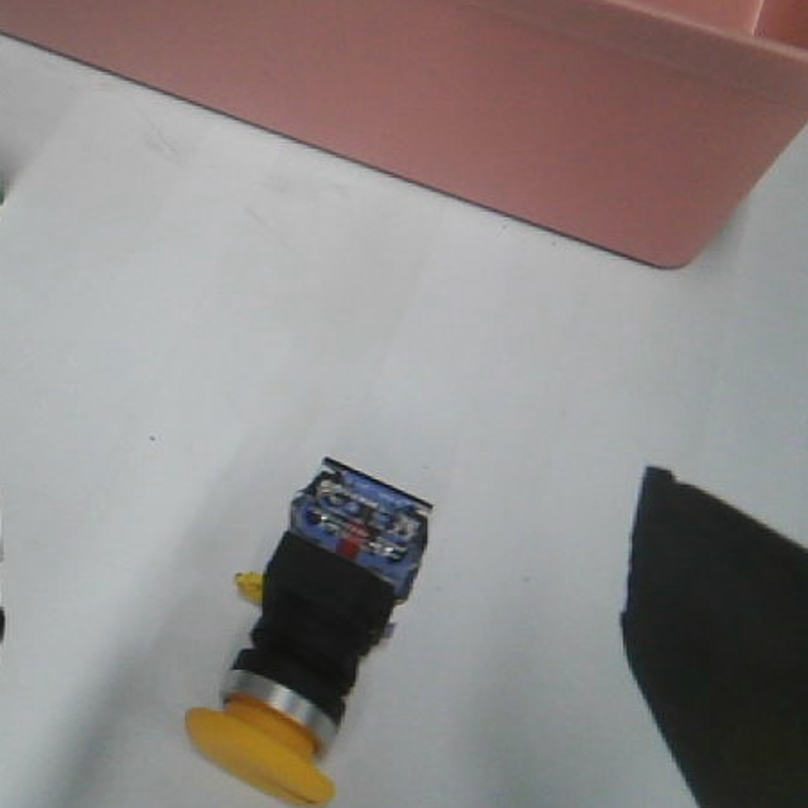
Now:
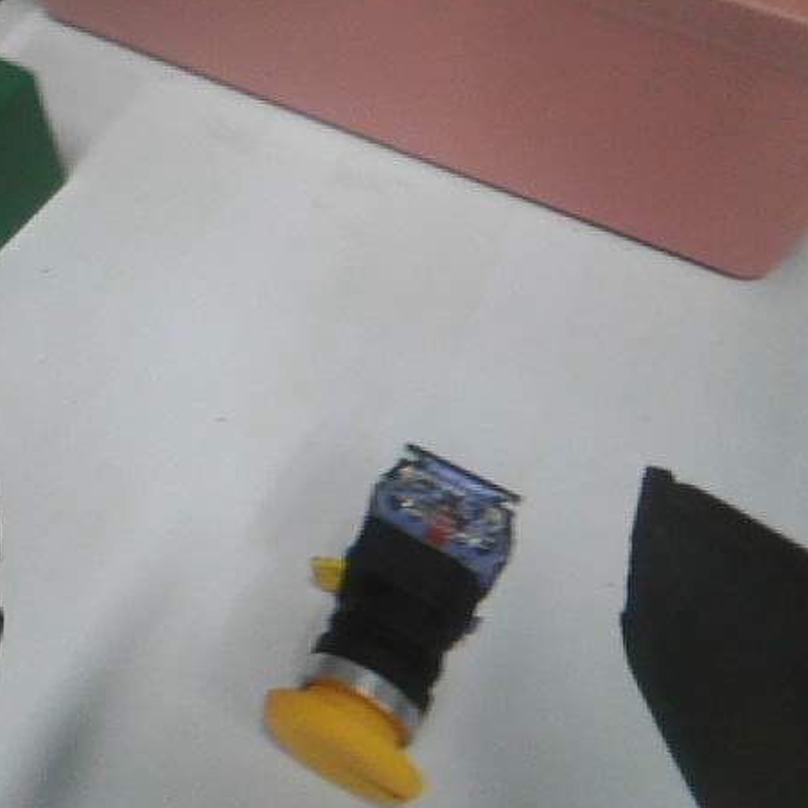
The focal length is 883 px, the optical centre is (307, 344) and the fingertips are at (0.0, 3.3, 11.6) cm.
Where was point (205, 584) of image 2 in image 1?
[136, 604]
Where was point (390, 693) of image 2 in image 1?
[303, 707]
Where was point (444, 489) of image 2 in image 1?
[359, 501]
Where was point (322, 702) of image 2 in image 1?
[237, 720]
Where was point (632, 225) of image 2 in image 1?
[560, 220]
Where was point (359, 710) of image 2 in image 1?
[273, 725]
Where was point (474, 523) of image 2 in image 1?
[387, 533]
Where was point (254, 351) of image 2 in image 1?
[185, 367]
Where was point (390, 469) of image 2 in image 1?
[308, 484]
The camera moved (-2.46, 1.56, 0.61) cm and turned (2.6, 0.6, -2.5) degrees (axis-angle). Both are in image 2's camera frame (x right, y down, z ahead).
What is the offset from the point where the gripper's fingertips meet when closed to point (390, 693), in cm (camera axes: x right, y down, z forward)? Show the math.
Match in image 1: (303, 707)
Lens distortion: small
With the camera's turn undone = (303, 707) rotated by (-2.6, -0.6, 2.5) degrees = (277, 754)
Disparity in x = 277 - 390 = -113 px
Pixels from centre = 277 - 307 = -30 px
Depth = (focal length · move right - pixels from centre · move ahead) / disparity = (883 · (-2.46) - (-30) · 0.61) / (-113) = (-2172.18 - (-18.3)) / (-113) = -2153.88 / (-113) = 19.1 cm
Right of the camera = (x - centre x) · depth / focal length = (390 - 307) · 19.1 / 883 = 1.8 cm
Down from the camera = (y - centre y) · depth / focal length = (693 - 344) · 19.1 / 883 = 7.5 cm
Offset = (right, down, depth) - fingertips = (1.8, 7.5, 19.1) - (0.0, 3.3, 11.6) = (1.8, 4.2, 7.5) cm
Between the fingers? no
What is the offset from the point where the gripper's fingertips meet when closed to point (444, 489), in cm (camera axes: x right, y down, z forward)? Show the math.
Match in image 1: (359, 501)
Lens distortion: small
With the camera's turn undone = (359, 501) rotated by (-2.6, -0.6, 2.5) degrees = (342, 545)
Disparity in x = 342 - 444 = -102 px
Pixels from centre = 342 - 307 = 35 px
Depth = (focal length · move right - pixels from centre · move ahead) / disparity = (883 · (-2.46) - 35 · 0.61) / (-102) = (-2172.18 - 21.35) / (-102) = -2193.53 / (-102) = 21.5 cm
Right of the camera = (x - centre x) · depth / focal length = (444 - 307) · 21.5 / 883 = 3.3 cm
Down from the camera = (y - centre y) · depth / focal length = (489 - 344) · 21.5 / 883 = 3.5 cm
Offset = (right, down, depth) - fingertips = (3.3, 3.5, 21.5) - (0.0, 3.3, 11.6) = (3.3, 0.2, 9.9) cm
Between the fingers? no
